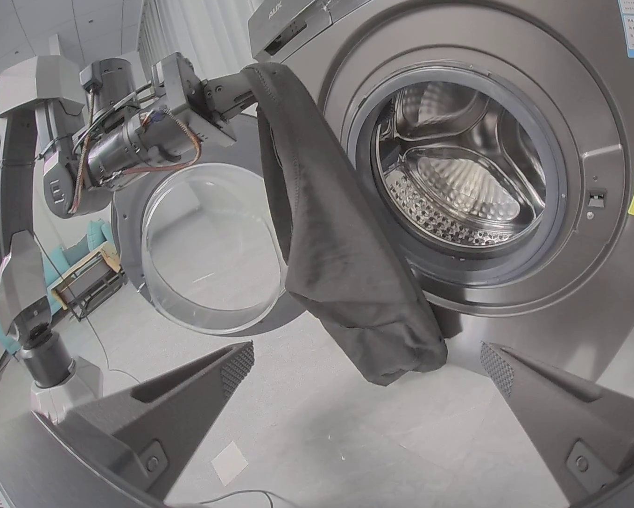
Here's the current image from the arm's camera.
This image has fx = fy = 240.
Estimate the distance from the camera to the spot at (495, 183). In cm, please. Format: JSON
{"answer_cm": 45.9}
Estimate the distance from the camera to the spot at (412, 82). In cm, please. Format: JSON
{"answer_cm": 22.2}
Estimate the distance from the camera to the spot at (200, 95). In cm, please. Format: JSON
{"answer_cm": 17.7}
Estimate the distance from the camera to the spot at (363, 76). In cm, please. Format: JSON
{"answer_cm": 27.1}
Estimate the distance from the camera to the spot at (537, 46). In cm, please. Format: JSON
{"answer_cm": 10.7}
Estimate the distance from the camera to the spot at (202, 277). In cm, please. Format: JSON
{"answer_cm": 48.0}
How far is the spot at (334, 396) from me, looking through this camera? In cm, please. Format: JSON
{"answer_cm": 61.2}
